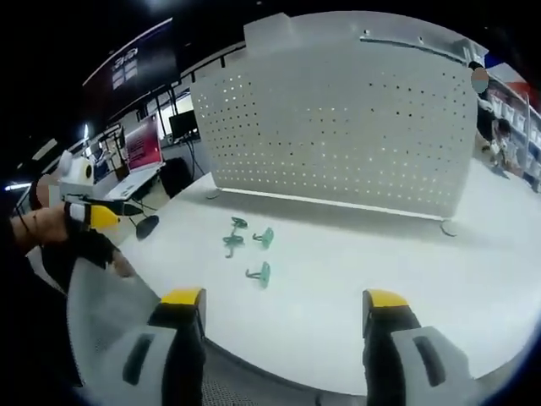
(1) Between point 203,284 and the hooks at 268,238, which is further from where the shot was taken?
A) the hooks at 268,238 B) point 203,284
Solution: A
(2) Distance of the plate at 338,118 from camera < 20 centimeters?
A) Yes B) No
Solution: B
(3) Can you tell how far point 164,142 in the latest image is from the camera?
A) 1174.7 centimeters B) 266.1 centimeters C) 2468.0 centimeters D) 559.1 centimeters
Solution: B
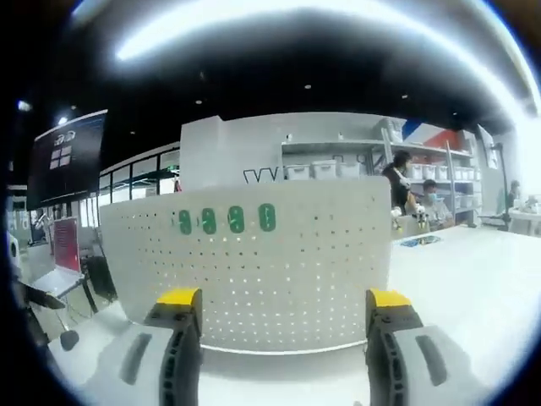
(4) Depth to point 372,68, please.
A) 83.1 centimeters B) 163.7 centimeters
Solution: B
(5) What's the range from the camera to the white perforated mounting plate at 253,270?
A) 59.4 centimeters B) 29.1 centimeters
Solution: B
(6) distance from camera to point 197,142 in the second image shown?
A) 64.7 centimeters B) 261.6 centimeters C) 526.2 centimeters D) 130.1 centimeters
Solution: B
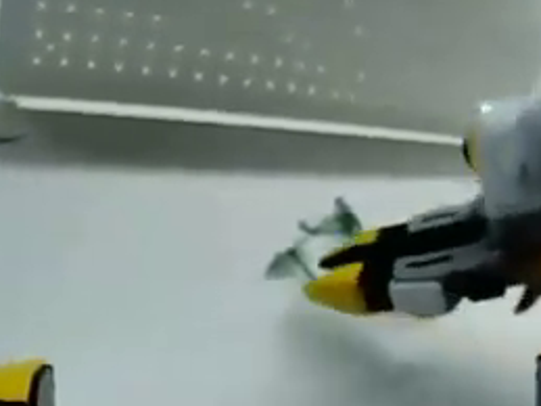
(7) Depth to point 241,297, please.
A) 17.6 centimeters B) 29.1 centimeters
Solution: B
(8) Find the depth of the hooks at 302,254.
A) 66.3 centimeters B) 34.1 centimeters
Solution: B
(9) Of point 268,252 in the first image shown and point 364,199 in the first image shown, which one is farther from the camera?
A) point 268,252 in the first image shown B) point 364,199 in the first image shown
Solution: B
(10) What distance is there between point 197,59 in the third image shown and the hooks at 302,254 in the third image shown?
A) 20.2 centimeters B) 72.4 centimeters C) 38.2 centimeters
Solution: A
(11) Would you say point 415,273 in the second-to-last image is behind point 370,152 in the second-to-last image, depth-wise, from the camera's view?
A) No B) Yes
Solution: A
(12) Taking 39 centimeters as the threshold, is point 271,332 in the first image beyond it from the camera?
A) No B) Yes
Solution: A
